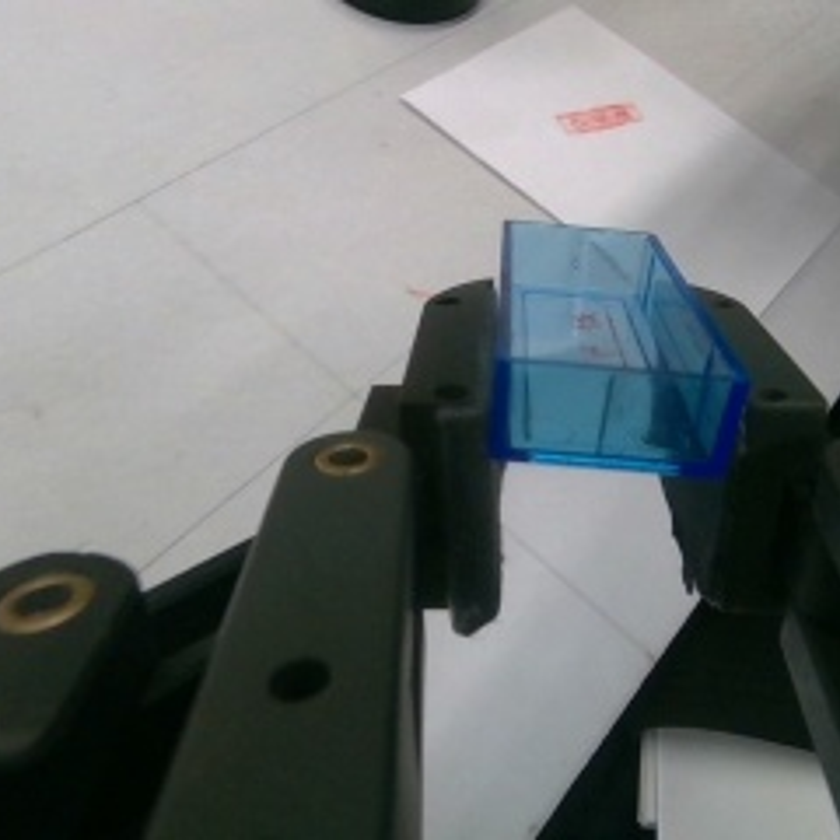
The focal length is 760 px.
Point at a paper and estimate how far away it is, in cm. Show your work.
Location: (631, 159)
Edge pixels: (486, 53), (792, 276)
Size in pixels = sqrt((792 - 486)^2 + (276 - 53)^2) = 379 px
Physical size: about 14.6 cm
Distance = focal length * physical size / size in pixels = 760 * 14.6 / 379 = 29.3 cm
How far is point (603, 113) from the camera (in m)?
0.29
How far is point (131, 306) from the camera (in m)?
0.21
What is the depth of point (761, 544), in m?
0.09
